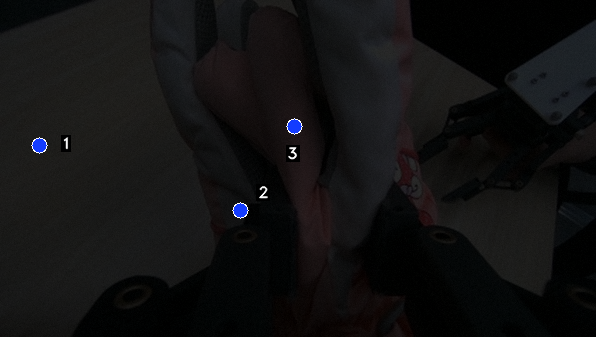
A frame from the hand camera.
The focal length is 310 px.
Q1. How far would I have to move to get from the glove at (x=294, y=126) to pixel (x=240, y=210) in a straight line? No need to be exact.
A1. 35 mm

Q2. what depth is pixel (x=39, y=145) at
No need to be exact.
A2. 256 mm

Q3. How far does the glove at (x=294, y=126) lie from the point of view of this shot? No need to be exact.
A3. 81 mm

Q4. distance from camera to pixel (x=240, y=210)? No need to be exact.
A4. 99 mm

